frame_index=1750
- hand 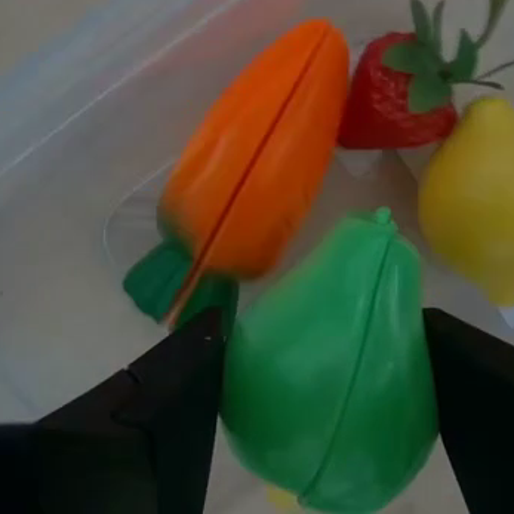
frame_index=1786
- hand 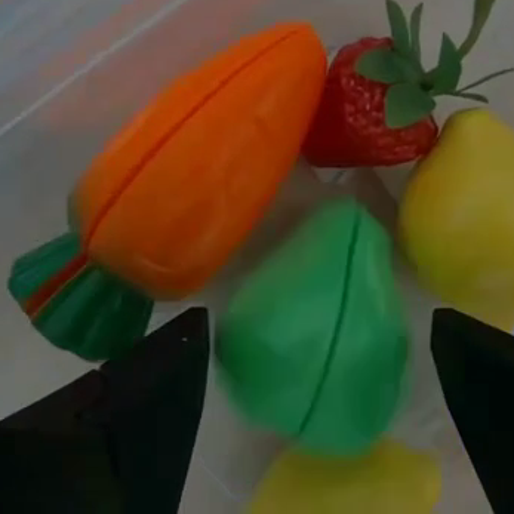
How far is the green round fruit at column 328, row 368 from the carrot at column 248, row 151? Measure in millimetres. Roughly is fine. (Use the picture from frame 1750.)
About 58 mm

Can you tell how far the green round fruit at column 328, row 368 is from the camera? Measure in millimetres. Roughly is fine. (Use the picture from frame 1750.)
About 89 mm

